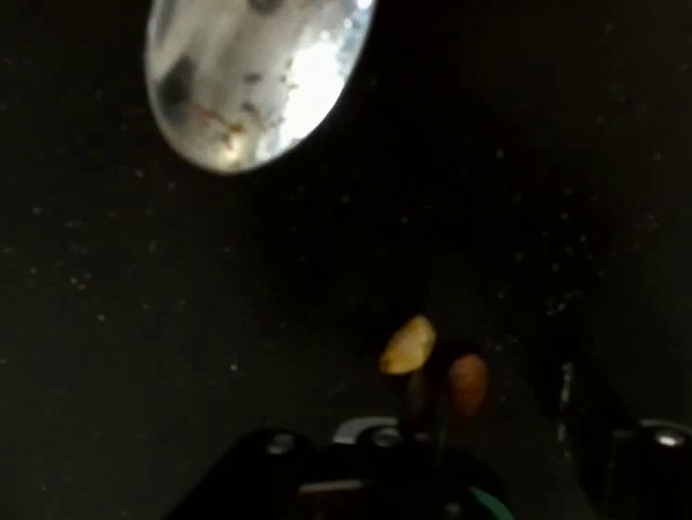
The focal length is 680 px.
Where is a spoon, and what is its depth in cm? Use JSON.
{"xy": [254, 78], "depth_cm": 10.7}
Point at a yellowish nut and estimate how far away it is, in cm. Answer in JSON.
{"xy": [407, 345], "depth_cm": 15.4}
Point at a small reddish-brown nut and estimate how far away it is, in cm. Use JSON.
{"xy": [467, 383], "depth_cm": 16.3}
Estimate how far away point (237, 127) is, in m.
0.109
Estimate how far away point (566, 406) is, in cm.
17.2
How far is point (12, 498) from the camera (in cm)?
17.4
